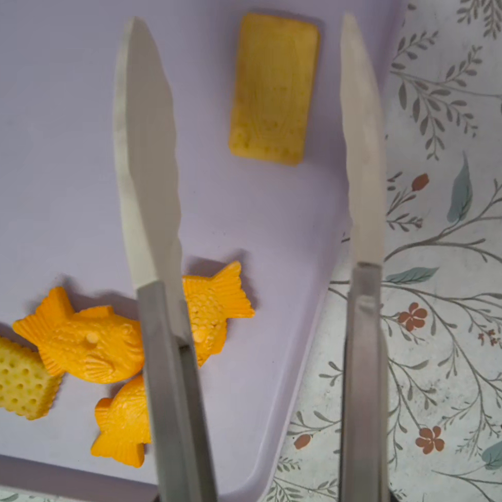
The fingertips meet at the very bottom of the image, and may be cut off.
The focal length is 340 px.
Give me the fingertip distance to the cookie near (274, 86). Roughly is fine. Say it as you would aloud.
sixteen centimetres
